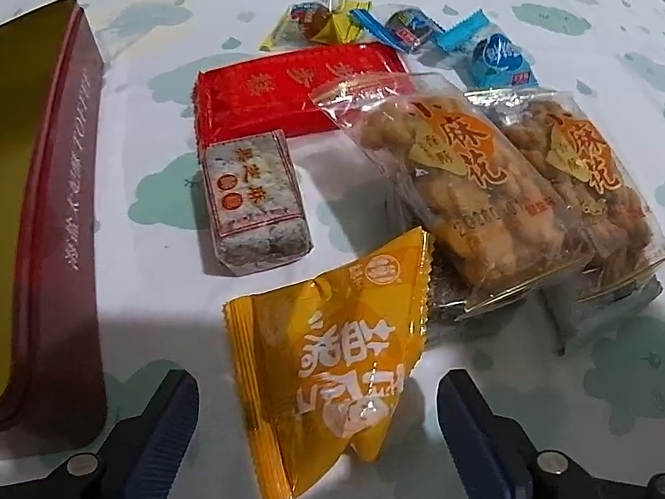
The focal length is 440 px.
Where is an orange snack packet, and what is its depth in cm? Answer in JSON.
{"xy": [334, 350], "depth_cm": 10.6}
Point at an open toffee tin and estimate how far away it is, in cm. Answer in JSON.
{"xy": [62, 180], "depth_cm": 14.0}
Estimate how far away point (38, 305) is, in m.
0.104
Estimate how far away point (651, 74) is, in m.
0.234
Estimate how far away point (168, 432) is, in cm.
8.6
